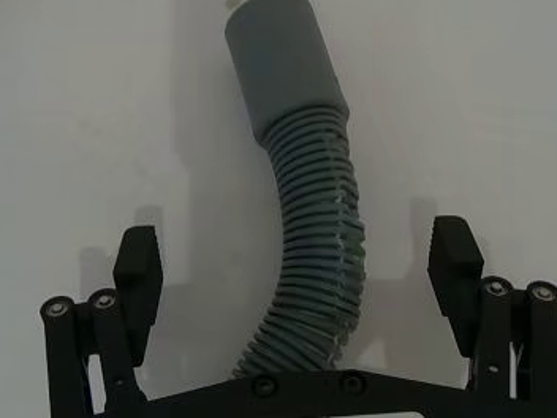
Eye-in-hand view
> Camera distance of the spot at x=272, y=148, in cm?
The spot at x=272, y=148 sits about 14.6 centimetres away.
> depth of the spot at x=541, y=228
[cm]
It's about 16.1 centimetres away.
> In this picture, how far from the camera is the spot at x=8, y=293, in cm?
It's roughly 16.5 centimetres from the lens.
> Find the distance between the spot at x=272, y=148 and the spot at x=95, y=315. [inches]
The distance is about 2.2 inches.
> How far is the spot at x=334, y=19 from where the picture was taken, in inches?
7.0 inches from the camera.
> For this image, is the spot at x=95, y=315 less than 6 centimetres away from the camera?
Nope
